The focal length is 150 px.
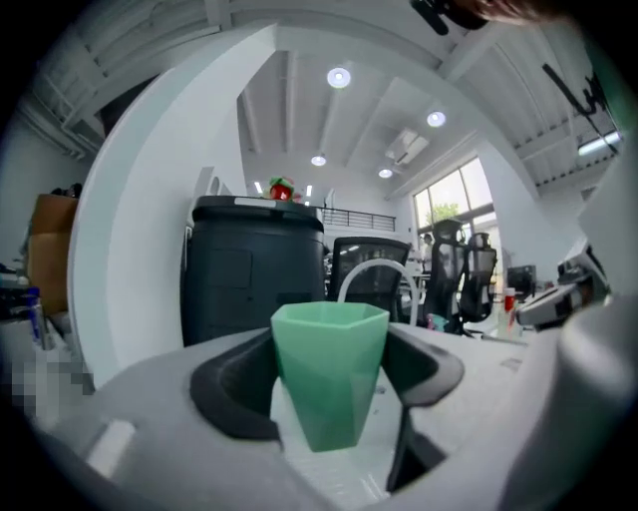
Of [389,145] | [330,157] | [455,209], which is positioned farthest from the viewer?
[330,157]

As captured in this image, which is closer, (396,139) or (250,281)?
(250,281)

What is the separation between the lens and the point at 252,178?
5838 millimetres

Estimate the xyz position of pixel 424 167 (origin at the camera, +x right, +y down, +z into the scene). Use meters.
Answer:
(3.872, -3.334, 4.716)

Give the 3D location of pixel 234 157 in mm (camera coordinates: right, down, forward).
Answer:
(-1609, -1737, 2211)

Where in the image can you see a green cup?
(329, 374)

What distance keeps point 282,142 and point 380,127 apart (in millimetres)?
4006

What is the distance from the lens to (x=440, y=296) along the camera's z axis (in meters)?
0.929

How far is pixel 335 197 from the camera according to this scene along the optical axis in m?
6.564

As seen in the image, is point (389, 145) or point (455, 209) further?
point (389, 145)

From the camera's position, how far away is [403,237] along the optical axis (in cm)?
649.4

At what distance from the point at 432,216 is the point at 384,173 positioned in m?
2.695

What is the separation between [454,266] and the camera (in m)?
0.925

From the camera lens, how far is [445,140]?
3623 mm

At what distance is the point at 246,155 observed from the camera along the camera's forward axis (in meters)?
5.649

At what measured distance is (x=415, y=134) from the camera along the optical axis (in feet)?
12.678

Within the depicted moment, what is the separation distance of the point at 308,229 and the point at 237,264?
0.962 ft

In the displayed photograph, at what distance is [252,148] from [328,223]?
4800mm
